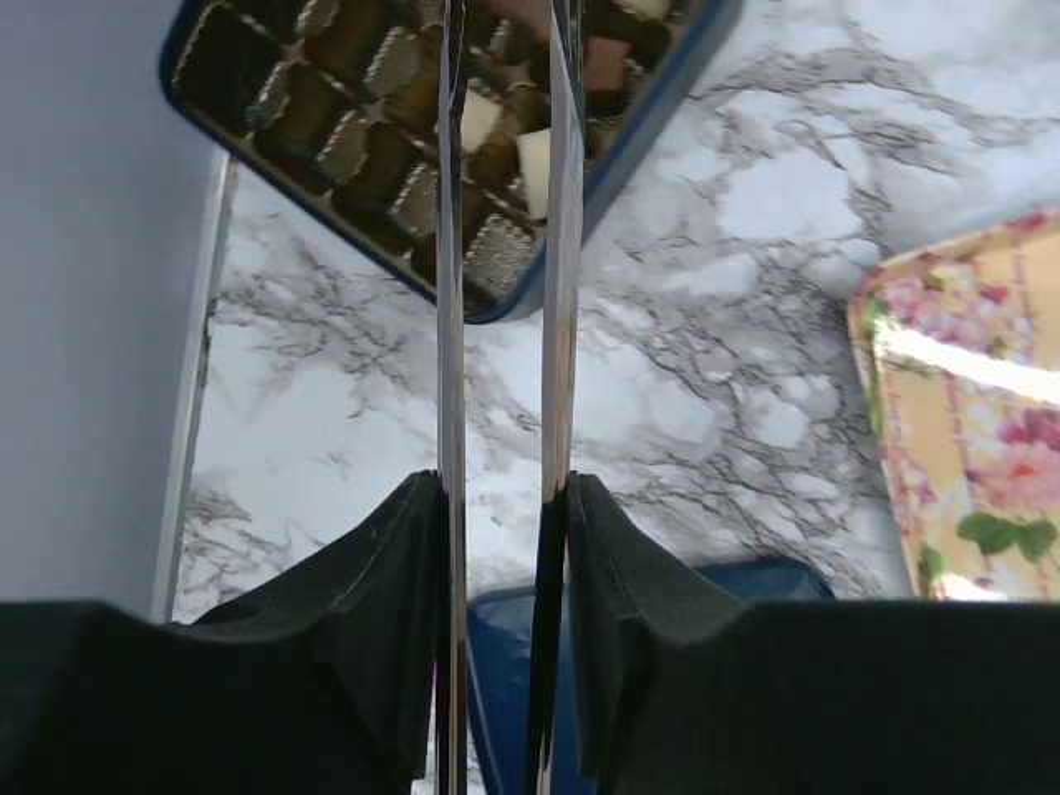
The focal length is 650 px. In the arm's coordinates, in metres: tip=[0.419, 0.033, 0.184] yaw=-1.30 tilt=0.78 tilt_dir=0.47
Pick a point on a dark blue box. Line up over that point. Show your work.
Dark blue box: at (655, 100)
Going straight down, the gripper lands at: (587, 407)
Error right in the picture: about 0.031 m
Error up in the picture: about 0.119 m
Picture right, in the arm's axes = (cos(yaw), sin(yaw)) = (cos(-1.30), sin(-1.30)) = (0.267, -0.964)
Picture up, in the arm's axes = (-sin(yaw), cos(yaw)) = (0.964, 0.267)
Move = error right * picture right + error up * picture up = 0.031 * (0.267, -0.964) + 0.119 * (0.964, 0.267) = (0.123, 0.002) m
New position = tip + move = (0.419, 0.033) + (0.123, 0.002) = (0.542, 0.035) m
Distance to move = sqrt(0.123^2 + 0.002^2) = 0.123 m
Lined up before moving (within 0.02 m)? 0.123 >= 0.02, so no
